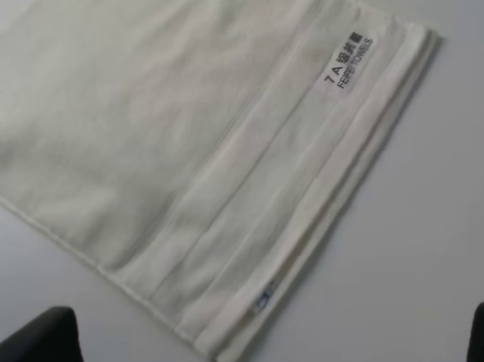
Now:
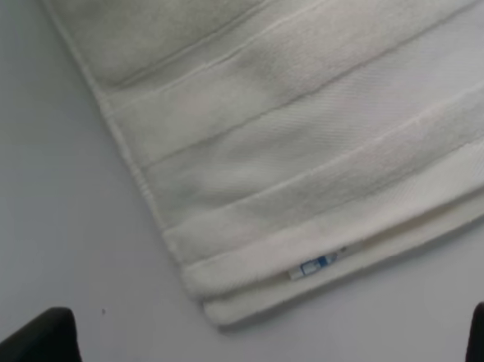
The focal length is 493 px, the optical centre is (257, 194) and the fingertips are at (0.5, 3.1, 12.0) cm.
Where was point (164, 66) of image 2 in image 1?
[140, 243]
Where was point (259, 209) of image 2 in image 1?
[220, 287]
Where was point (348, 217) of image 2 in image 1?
[266, 264]
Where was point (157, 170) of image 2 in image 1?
[157, 296]
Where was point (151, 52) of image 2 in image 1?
[131, 239]
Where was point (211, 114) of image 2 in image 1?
[174, 252]
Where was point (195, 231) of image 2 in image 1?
[191, 317]
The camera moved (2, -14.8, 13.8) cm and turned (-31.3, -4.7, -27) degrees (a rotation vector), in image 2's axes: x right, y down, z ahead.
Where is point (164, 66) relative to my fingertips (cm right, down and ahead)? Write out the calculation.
Same point in image 1: (140, 243)
Lens distortion: small
Corrected for the turn = (140, 243) rotated by (31.3, 4.7, 27) degrees = (227, -89)
Shift in y = -89 - 66 = -155 px
Pixels from centre = -89 - 194 = -283 px
Depth = (focal length * move down - pixels from centre * move ahead) / shift = (493 * (-14.8) - (-283) * 13.8) / (-155) = (-7296.4 - (-3905.4)) / (-155) = -3391 / (-155) = 21.9 cm
Right of the camera = (x - centre x) * depth / focal length = (164 - 257) * 21.9 / 493 = -4.1 cm
Down from the camera = (y - centre y) * depth / focal length = (66 - 194) * 21.9 / 493 = -5.7 cm
From the fingertips = (right, down, depth) - fingertips = (-4.1, -5.7, 21.9) - (0.5, 3.1, 12.0) = (-4.6, -8.8, 9.9) cm
Is that point where the fingertips would close? no
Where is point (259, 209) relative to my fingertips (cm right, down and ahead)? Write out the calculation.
Same point in image 1: (220, 287)
Lens distortion: small
Corrected for the turn = (220, 287) rotated by (31.3, 4.7, 27) degrees = (285, 0)
Shift in y = 0 - 209 = -209 px
Pixels from centre = 0 - 194 = -194 px
Depth = (focal length * move down - pixels from centre * move ahead) / shift = (493 * (-14.8) - (-194) * 13.8) / (-209) = (-7296.4 - (-2677.2)) / (-209) = -4619.2 / (-209) = 22.1 cm
Right of the camera = (x - centre x) * depth / focal length = (259 - 257) * 22.1 / 493 = 0.1 cm
Down from the camera = (y - centre y) * depth / focal length = (209 - 194) * 22.1 / 493 = 0.7 cm
From the fingertips = (right, down, depth) - fingertips = (0.1, 0.7, 22.1) - (0.5, 3.1, 12.0) = (-0.4, -2.4, 10.1) cm
Is that point where the fingertips would close? no
